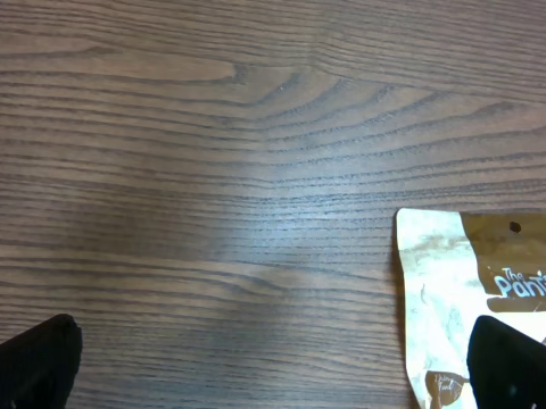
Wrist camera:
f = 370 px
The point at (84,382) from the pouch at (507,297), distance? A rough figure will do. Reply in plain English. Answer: Taking depth into account, the point at (84,382) and the pouch at (507,297) are 26 centimetres apart.
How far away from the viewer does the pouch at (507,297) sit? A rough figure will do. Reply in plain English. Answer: The distance between the camera and the pouch at (507,297) comes out to 22 centimetres.
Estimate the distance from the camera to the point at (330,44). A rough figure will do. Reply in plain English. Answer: The z-distance from the camera to the point at (330,44) is 24 centimetres.
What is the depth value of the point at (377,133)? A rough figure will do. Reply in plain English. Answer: The depth of the point at (377,133) is 24 centimetres.
